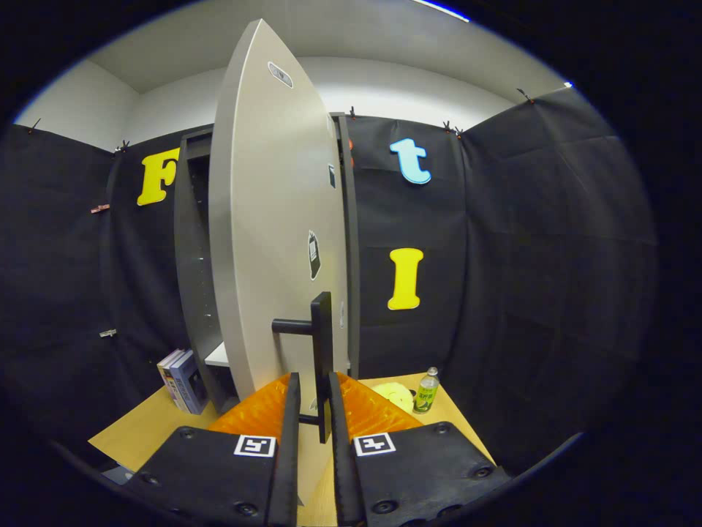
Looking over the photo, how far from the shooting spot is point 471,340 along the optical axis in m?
1.05

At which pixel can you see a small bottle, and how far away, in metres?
(426, 390), 0.615 metres

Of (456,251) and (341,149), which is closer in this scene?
(341,149)

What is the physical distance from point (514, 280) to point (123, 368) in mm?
1930

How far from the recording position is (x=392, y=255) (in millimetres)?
1071

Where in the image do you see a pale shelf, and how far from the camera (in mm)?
[217,356], 484 mm

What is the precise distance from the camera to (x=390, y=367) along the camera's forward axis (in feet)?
3.70

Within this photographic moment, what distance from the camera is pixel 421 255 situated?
109.2cm

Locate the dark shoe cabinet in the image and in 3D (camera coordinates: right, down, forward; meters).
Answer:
(191, 278), at (-0.364, 0.037, 0.464)

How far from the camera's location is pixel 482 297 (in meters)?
1.01

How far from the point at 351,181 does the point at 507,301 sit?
89.1 cm

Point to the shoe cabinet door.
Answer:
[272, 241]

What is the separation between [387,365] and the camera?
3.682 feet

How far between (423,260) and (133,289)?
1.40 meters

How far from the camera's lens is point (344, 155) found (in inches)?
17.14

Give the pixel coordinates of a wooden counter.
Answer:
(148, 432)

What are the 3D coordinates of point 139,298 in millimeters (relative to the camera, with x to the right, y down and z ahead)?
(-992, 181, 797)

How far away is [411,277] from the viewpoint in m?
1.09

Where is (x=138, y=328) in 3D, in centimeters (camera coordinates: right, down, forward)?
(-103.0, 36.3, 79.3)

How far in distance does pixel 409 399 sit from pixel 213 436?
2.503 feet

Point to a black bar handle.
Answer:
(321, 351)

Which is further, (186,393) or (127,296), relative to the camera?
(127,296)

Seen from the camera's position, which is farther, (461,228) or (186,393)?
(461,228)
